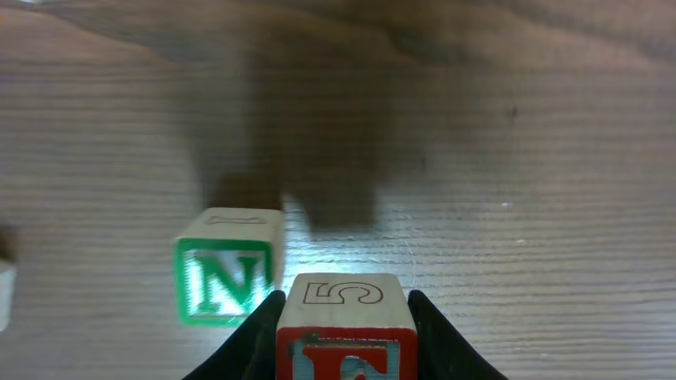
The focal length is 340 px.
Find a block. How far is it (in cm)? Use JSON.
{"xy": [345, 326], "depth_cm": 7.3}
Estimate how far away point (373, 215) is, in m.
0.133
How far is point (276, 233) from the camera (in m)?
0.112
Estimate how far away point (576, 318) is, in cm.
15.0
